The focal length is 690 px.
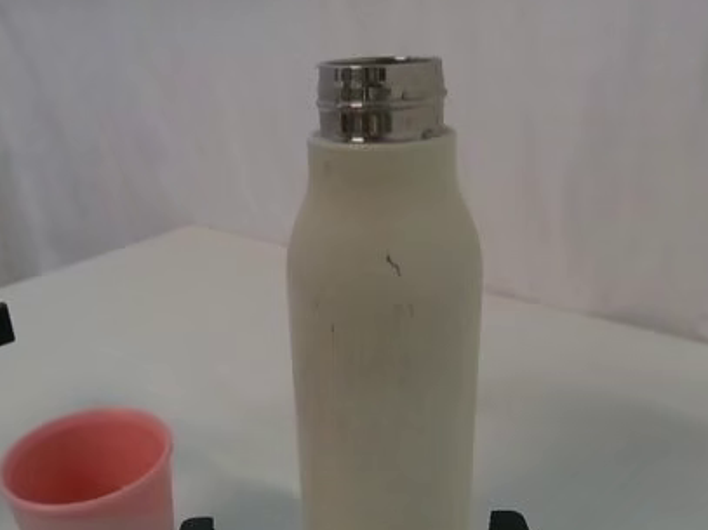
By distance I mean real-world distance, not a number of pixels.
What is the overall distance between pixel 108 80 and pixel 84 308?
33.4cm

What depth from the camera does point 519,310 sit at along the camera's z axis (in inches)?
23.21

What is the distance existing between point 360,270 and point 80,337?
16.58 inches

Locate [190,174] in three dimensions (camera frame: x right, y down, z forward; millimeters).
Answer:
(-191, -105, 800)

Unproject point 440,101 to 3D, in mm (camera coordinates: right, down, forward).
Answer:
(27, -50, 217)

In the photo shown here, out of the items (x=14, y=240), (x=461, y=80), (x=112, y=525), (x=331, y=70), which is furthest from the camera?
(x=14, y=240)

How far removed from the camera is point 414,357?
22.1cm

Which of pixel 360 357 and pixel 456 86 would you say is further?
pixel 456 86

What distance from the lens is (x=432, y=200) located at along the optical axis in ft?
0.703

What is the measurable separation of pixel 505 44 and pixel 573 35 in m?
0.052

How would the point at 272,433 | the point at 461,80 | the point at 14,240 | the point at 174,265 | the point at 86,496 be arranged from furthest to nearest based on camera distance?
the point at 14,240
the point at 174,265
the point at 461,80
the point at 272,433
the point at 86,496

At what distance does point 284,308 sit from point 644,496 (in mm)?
337

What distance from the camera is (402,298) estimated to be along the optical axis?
8.43 inches

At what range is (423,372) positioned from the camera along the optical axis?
224 millimetres

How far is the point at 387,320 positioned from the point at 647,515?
0.711 ft

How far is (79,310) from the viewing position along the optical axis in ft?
2.032

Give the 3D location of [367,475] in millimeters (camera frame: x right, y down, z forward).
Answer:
(5, 74, 237)

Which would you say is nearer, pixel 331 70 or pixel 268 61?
pixel 331 70

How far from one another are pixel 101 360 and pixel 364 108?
389mm

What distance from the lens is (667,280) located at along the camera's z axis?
0.523 metres

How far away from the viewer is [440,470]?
9.52 inches

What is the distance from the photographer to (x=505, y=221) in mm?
588

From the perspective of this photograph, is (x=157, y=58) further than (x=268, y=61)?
Yes
